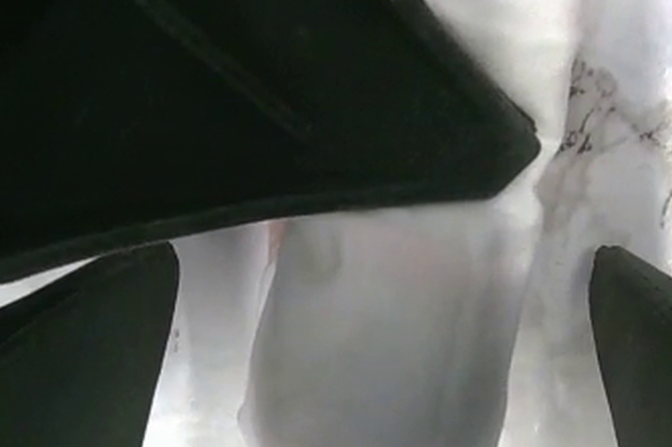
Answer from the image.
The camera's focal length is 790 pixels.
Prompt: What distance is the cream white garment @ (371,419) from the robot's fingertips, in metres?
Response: 0.028 m

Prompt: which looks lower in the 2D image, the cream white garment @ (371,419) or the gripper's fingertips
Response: the cream white garment @ (371,419)

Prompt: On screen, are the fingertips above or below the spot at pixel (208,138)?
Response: below

